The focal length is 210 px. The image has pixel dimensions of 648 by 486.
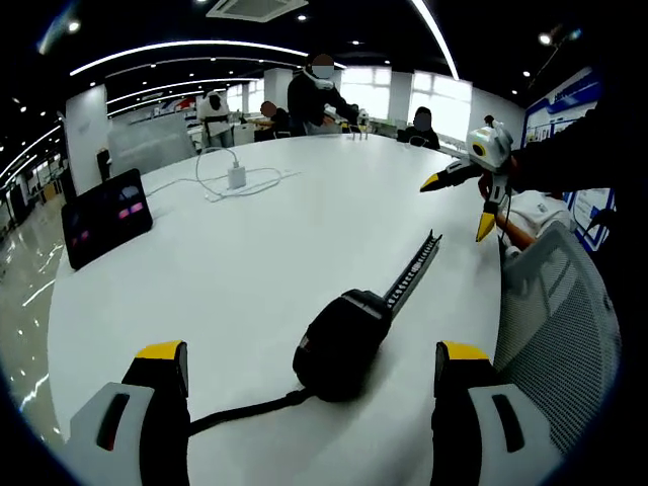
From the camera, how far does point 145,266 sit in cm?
26.0

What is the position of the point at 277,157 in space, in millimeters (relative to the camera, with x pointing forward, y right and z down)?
(792, -163, -352)

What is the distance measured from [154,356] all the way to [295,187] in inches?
19.61

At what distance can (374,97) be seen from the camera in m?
4.793

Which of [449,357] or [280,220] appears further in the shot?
[280,220]

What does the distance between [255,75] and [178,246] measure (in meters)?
7.259

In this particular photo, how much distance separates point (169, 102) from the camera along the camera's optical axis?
420.9 cm

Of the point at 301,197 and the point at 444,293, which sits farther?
the point at 301,197

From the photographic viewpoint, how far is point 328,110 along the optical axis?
1.280 meters

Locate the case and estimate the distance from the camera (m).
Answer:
[341, 343], 0.120 m

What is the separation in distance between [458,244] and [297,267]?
315mm

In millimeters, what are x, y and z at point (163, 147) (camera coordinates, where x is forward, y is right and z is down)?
(785, -785, -498)

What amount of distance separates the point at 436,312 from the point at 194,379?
0.927 feet

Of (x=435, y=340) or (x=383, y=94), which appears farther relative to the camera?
(x=383, y=94)

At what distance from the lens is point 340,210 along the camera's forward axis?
1.428ft

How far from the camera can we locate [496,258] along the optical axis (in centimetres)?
32.6

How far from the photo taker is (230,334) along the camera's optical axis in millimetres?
197

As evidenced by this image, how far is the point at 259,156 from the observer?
2.646ft
